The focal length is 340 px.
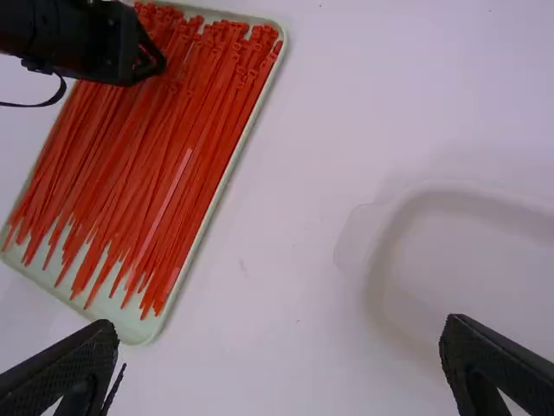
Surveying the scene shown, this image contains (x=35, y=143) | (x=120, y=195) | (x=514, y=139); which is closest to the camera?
(x=514, y=139)

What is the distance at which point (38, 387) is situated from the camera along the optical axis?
6.5 centimetres

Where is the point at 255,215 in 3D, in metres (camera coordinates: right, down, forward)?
(-0.022, 0.003, 0.339)

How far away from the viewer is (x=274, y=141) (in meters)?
0.349

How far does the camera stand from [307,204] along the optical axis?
326mm

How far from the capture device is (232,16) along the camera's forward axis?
0.391 meters

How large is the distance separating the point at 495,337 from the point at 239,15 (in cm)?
41.1

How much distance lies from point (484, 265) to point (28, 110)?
576 millimetres

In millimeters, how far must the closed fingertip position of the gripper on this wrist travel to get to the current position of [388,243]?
204

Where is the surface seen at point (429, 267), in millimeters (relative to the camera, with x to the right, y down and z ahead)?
(126, 46, 282)

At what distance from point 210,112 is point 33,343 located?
332 mm

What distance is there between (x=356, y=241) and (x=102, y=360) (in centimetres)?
20.7

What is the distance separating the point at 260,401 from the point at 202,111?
297 mm

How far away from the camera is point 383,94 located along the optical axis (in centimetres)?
32.7

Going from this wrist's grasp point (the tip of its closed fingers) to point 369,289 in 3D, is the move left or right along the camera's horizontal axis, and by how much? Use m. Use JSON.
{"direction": "right", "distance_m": 0.070}

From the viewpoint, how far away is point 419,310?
27.8 centimetres

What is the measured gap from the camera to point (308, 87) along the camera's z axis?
1.152 feet

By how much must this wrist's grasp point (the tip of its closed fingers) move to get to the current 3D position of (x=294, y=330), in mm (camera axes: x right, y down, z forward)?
(14, 72, 210)

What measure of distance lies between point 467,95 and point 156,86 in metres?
0.334

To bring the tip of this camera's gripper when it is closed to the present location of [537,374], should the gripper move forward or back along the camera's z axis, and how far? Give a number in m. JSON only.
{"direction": "back", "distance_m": 0.033}

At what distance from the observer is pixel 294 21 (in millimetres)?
374

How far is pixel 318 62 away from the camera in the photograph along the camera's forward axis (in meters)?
0.354

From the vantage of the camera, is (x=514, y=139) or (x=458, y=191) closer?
(x=458, y=191)

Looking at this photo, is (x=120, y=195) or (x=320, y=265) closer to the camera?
(x=320, y=265)

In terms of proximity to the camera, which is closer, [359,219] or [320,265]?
[359,219]

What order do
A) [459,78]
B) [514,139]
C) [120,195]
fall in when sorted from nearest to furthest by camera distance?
[514,139] → [459,78] → [120,195]

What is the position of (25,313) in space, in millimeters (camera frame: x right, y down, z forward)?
(-298, 119, 396)
